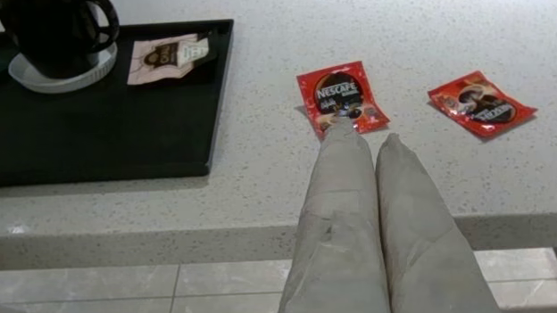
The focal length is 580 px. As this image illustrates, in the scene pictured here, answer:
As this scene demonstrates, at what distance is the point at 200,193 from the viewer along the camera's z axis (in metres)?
0.458

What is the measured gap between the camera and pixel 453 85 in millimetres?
530

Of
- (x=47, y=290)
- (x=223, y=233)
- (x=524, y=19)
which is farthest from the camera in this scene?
(x=47, y=290)

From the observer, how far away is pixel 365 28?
2.105ft

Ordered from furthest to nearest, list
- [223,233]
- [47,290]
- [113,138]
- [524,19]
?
[47,290], [524,19], [113,138], [223,233]

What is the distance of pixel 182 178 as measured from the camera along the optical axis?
474mm

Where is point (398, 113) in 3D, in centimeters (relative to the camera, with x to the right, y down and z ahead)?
(11.0, -3.8, 51.6)

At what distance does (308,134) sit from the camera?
1.653 feet

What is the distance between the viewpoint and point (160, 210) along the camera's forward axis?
0.446m

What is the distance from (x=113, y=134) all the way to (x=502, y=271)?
117.3 centimetres

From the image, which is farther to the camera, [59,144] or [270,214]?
[59,144]

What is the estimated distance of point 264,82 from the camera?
57.4cm

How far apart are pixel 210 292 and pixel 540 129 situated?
3.583ft

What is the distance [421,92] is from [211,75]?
20.6 cm

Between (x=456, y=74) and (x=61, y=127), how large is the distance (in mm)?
372

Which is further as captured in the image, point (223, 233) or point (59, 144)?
point (59, 144)

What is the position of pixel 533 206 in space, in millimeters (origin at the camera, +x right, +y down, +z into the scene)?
(190, 37, 413)

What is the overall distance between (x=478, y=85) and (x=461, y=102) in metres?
0.033

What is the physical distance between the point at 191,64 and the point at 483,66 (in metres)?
0.288

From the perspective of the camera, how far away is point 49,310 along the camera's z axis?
4.736 feet

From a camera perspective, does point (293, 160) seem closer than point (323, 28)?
Yes

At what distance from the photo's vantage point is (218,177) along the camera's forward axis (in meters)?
0.472

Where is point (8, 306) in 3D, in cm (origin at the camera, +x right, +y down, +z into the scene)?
(-66.6, 37.5, 146.6)
